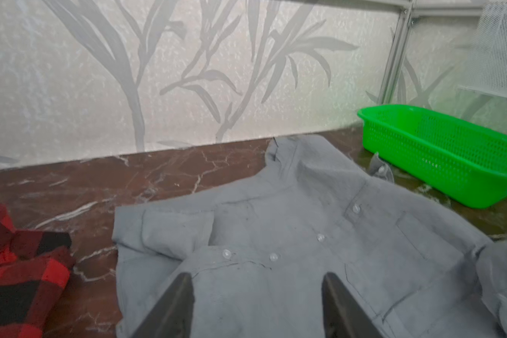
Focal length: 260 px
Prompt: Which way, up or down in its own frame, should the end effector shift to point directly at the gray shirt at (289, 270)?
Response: Move the gripper down.

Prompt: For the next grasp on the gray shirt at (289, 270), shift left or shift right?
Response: My answer: right.

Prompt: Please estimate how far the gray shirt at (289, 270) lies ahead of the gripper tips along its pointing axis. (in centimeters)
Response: I'd say 17.6 cm.

